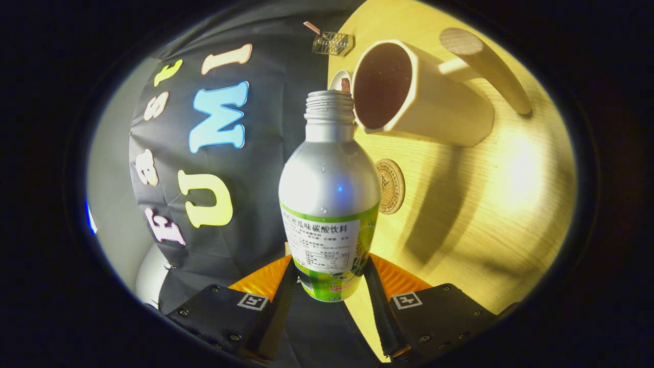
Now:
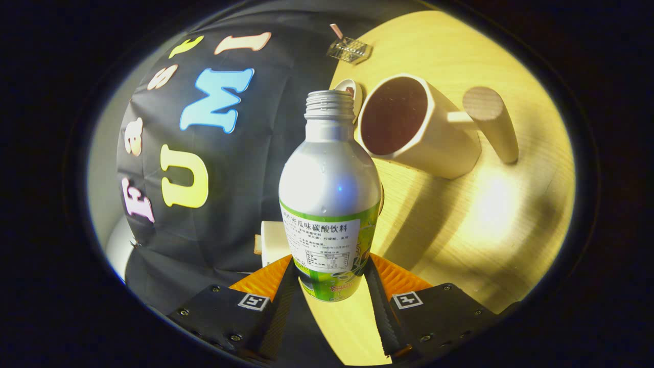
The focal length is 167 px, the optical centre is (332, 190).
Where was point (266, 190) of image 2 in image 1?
hidden
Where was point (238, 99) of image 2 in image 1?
[241, 113]
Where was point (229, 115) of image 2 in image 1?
[236, 130]
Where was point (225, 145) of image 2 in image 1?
[240, 161]
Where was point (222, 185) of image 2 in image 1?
[244, 199]
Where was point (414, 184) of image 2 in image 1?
[430, 159]
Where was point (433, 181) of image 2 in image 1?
[451, 151]
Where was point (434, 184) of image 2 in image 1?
[452, 155]
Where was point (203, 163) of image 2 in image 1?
[222, 182]
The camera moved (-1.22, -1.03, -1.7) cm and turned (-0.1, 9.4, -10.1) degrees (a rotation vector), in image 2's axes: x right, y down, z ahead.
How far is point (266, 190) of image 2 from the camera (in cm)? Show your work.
Same point in image 1: hidden, so can't triangulate
Estimated depth ≈ 67.1 cm
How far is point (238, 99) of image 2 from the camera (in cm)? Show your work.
Same point in image 1: (241, 113)
Lens distortion: too large to triangulate
Estimated depth ≈ 49.4 cm
